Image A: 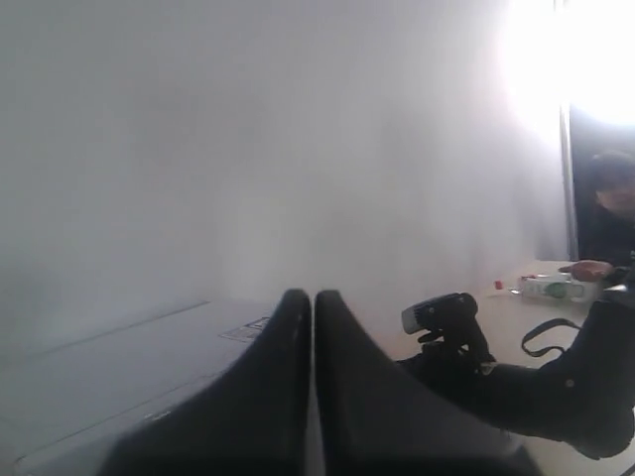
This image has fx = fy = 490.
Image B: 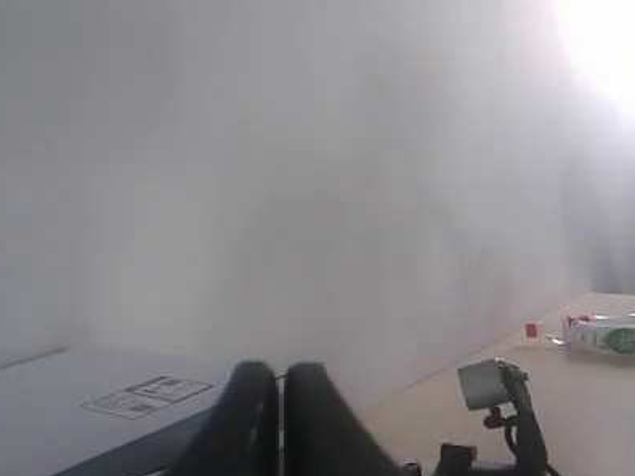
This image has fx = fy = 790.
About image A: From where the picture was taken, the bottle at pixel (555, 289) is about 156 cm away.
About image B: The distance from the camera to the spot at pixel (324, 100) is 117 cm.
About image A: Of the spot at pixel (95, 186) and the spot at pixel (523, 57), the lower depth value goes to the spot at pixel (95, 186).
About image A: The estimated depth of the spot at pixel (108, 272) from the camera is 74 cm.
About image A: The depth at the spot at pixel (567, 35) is 242 cm.
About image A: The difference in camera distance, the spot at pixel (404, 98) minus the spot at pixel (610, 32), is -97 cm.
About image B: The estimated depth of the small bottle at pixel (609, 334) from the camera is 163 cm.
